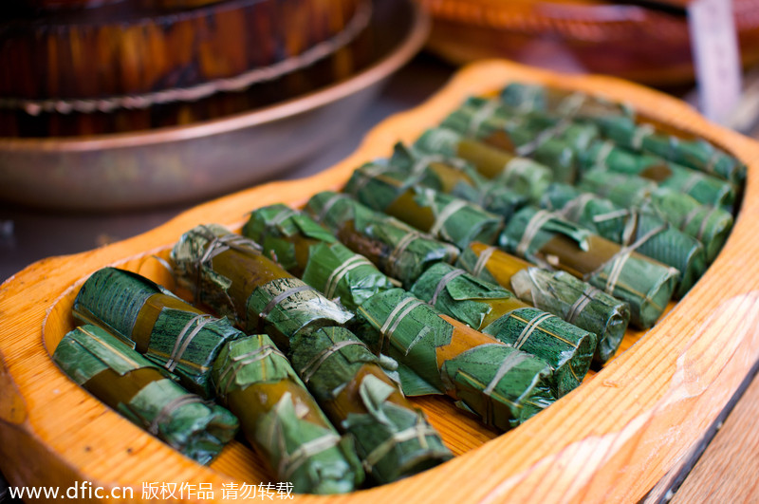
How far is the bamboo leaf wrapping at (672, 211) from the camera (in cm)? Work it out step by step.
Opposite edges: (592, 168), (723, 245)
Physical span ≈ 14.1 cm
Span in pixels = sqrt((723 - 592)^2 + (245 - 168)^2) = 152 px
Focal length ≈ 950 px
Depth = focal length * physical span / span in pixels = 950 * 14.1 / 152 = 88.1 cm
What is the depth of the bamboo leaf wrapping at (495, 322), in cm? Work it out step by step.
Opposite edges: (429, 266), (584, 376)
Physical span ≈ 14.5 cm
Span in pixels = sqrt((584 - 429)^2 + (376 - 266)^2) = 190 px
Depth = focal length * physical span / span in pixels = 950 * 14.5 / 190 = 72.5 cm
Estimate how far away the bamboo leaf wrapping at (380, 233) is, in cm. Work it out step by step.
Opposite edges: (312, 196), (451, 263)
Physical span ≈ 13.7 cm
Span in pixels = sqrt((451 - 312)^2 + (263 - 196)^2) = 154 px
Depth = focal length * physical span / span in pixels = 950 * 13.7 / 154 = 84.5 cm
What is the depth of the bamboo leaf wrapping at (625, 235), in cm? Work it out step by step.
Opposite edges: (555, 183), (696, 281)
Physical span ≈ 15.3 cm
Span in pixels = sqrt((696 - 555)^2 + (281 - 183)^2) = 172 px
Depth = focal length * physical span / span in pixels = 950 * 15.3 / 172 = 84.5 cm
